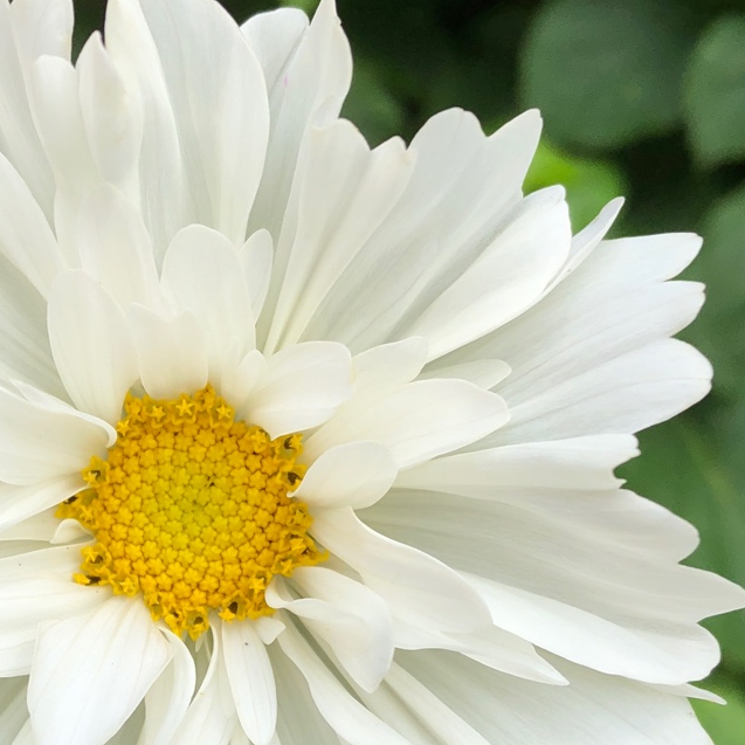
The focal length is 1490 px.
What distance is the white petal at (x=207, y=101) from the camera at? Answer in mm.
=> Close to 93 millimetres.
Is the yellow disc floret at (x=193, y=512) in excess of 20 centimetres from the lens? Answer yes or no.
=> No
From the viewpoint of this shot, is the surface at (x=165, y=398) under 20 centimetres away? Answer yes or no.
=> Yes
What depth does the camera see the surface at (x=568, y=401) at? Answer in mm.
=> Close to 92 millimetres.
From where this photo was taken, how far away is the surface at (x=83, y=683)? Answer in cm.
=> 9.5 centimetres or so.
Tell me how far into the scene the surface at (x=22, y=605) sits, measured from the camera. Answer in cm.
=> It's 9.9 centimetres away.
